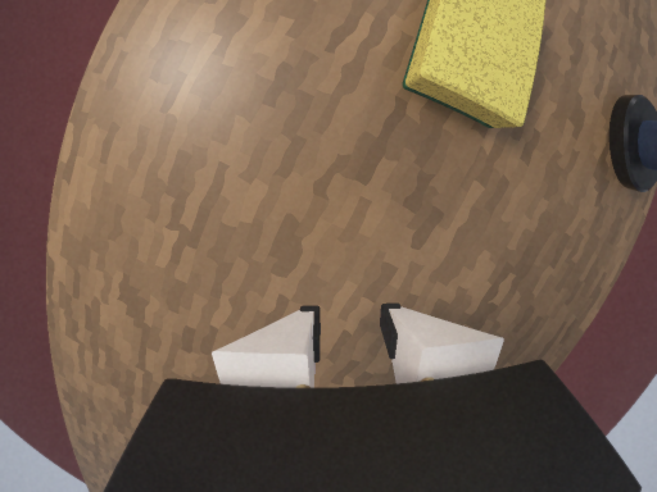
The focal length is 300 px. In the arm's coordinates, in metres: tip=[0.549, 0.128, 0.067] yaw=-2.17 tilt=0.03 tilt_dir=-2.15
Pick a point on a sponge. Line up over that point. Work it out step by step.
Sponge: pixel (477, 58)
Where the gripper would land: (340, 265)
Error right in the picture ≈ 0.070 m
Error up in the picture ≈ 0.123 m
Picture right, in the arm's axes = (cos(yaw), sin(yaw)) = (cos(-2.17), sin(-2.17)) = (-0.564, -0.826)
Picture up, in the arm's axes = (-sin(yaw), cos(yaw)) = (0.826, -0.564)
Move = error right * picture right + error up * picture up = 0.070 * (-0.564, -0.826) + 0.123 * (0.826, -0.564) = (0.062, -0.127) m
New position = tip + move = (0.549, 0.128) + (0.062, -0.127) = (0.611, 0.001) m
Distance to move = sqrt(0.062^2 + (-0.127)^2) = 0.141 m
Lined up before moving (within 0.02 m)? 0.141 >= 0.02, so no
